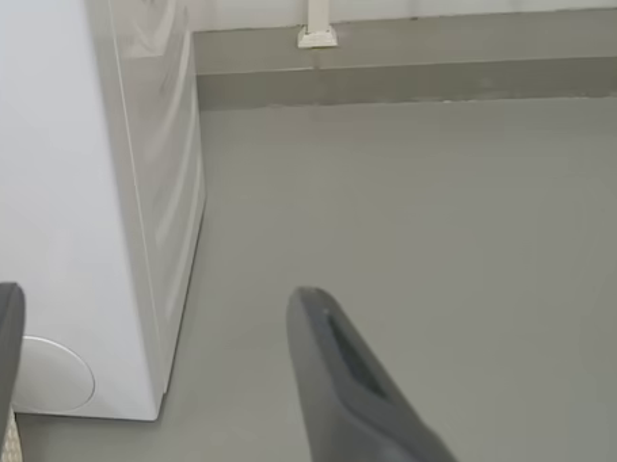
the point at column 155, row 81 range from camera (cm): 58.4
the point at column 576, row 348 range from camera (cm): 73.3
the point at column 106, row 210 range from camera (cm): 47.3
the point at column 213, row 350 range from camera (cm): 71.8
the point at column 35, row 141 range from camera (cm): 43.9
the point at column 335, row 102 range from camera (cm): 120.2
